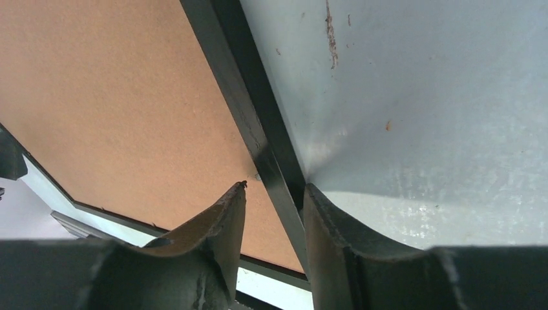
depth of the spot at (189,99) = 146mm
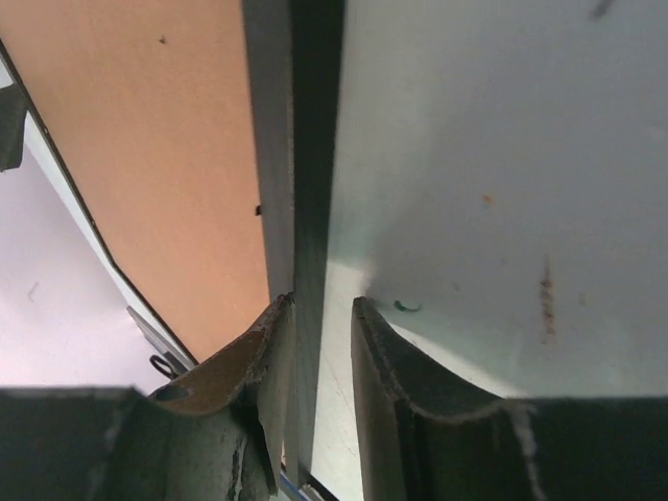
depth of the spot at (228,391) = 72mm
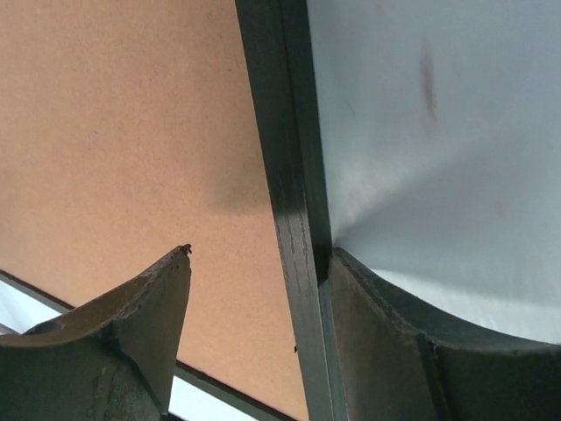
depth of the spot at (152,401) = 94mm
